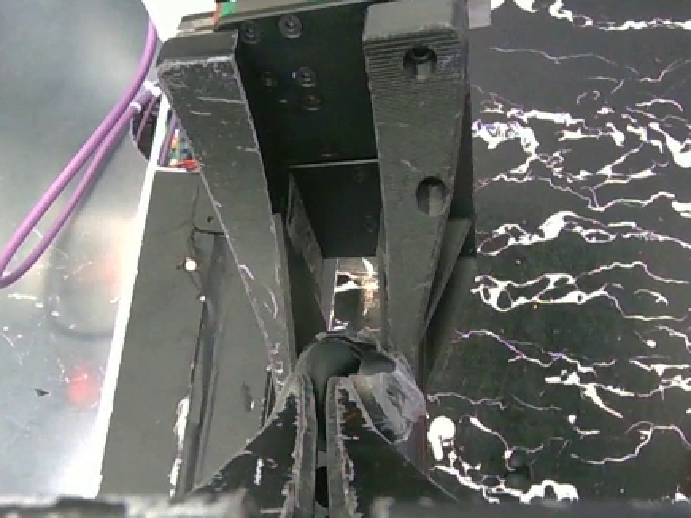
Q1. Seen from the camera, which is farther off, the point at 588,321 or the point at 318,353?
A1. point at 588,321

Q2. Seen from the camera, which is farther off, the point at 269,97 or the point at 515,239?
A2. point at 515,239

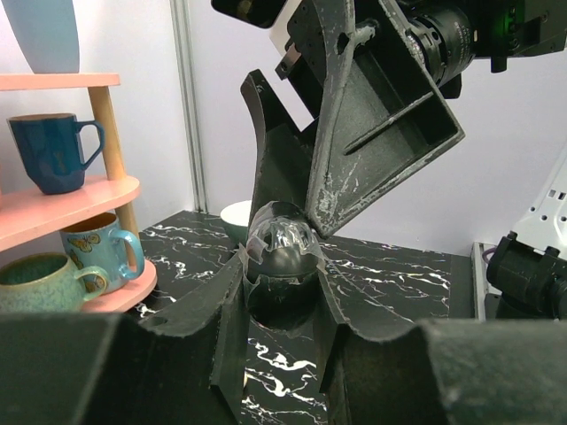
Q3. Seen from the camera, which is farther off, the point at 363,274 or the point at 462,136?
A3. point at 363,274

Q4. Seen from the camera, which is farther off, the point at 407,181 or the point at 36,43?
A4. point at 407,181

